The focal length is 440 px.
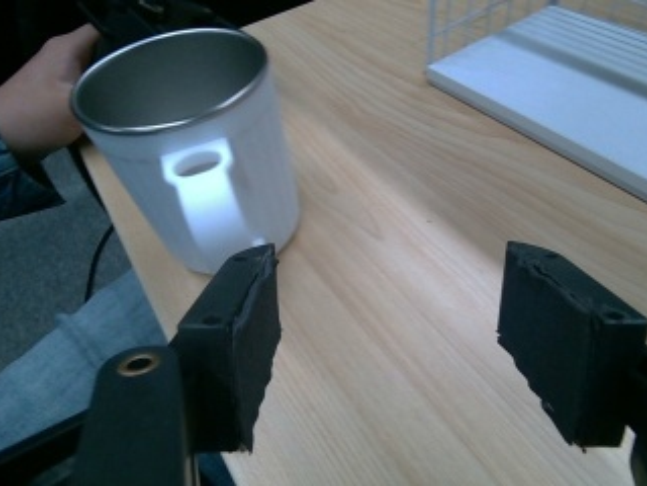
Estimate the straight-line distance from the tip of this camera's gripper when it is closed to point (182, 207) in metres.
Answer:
0.092

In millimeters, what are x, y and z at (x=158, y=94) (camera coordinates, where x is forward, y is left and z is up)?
(211, 77, 70)

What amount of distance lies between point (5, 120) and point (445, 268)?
0.308 m

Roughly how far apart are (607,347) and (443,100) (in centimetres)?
29.6

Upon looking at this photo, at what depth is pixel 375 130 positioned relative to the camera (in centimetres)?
31.7

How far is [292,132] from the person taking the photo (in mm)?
329

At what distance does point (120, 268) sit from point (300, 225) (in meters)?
0.970

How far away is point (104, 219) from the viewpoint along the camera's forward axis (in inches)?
48.41

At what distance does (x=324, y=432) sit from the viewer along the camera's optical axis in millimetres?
188

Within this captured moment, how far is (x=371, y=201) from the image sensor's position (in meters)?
0.272

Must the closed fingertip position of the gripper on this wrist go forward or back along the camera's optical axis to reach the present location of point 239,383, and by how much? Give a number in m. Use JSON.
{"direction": "back", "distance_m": 0.039}

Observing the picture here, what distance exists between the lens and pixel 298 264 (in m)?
0.248

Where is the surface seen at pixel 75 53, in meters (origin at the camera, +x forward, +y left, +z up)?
(0.325, 0.177, 0.136)

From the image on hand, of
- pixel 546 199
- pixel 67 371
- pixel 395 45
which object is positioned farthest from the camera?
pixel 395 45

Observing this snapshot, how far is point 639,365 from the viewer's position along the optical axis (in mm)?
67

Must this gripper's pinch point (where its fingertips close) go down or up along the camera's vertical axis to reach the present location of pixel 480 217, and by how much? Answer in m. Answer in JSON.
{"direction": "up", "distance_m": 0.021}

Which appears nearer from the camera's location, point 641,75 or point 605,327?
point 605,327

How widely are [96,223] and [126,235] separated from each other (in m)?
1.065

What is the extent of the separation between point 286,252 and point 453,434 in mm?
130

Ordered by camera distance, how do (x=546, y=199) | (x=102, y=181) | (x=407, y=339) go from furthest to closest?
1. (x=102, y=181)
2. (x=546, y=199)
3. (x=407, y=339)

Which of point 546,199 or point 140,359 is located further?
point 546,199

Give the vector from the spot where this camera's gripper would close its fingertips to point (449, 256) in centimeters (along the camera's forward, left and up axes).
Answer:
(12.6, -5.3, -0.1)

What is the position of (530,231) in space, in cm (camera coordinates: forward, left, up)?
(23.9, -11.7, 0.6)

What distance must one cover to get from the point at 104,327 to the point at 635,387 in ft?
0.963

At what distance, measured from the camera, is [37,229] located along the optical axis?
4.074 ft

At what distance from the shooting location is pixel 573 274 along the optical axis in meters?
0.081

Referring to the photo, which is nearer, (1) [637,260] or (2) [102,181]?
(1) [637,260]
